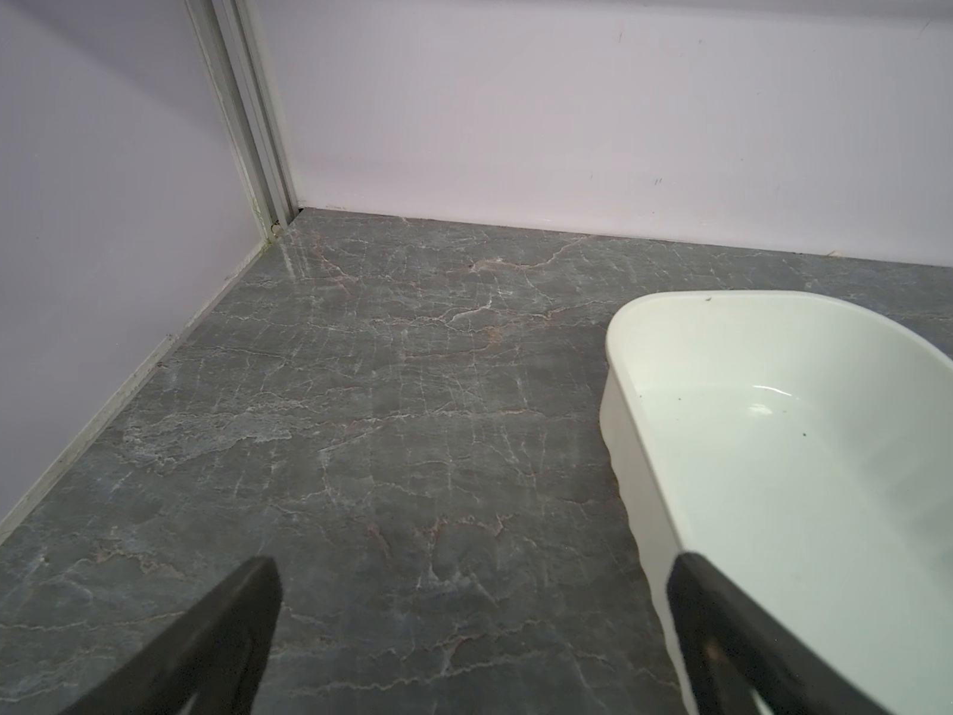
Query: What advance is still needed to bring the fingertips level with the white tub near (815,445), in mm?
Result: 119 mm.
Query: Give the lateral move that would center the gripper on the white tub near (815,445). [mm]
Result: Right by 202 mm.
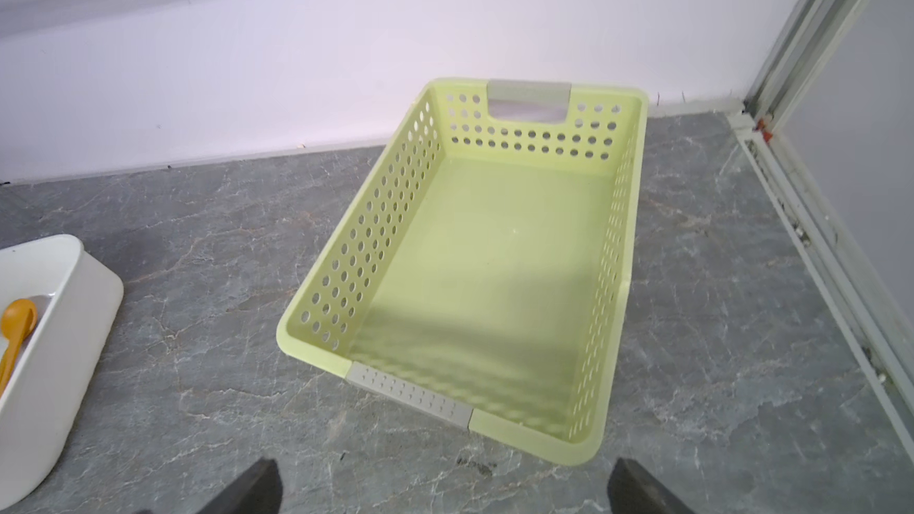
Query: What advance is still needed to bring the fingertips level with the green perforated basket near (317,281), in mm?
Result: 170 mm.
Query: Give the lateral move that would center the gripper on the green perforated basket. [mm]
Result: Left by 91 mm.
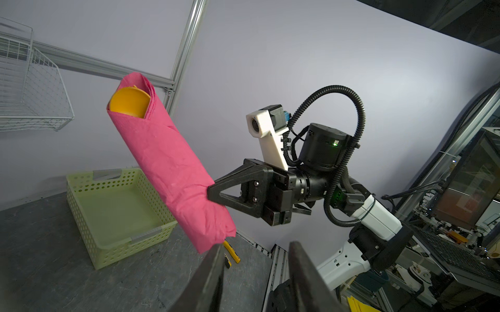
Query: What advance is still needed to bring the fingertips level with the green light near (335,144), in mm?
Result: 173 mm.
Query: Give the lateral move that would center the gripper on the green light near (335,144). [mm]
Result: Right by 123 mm.
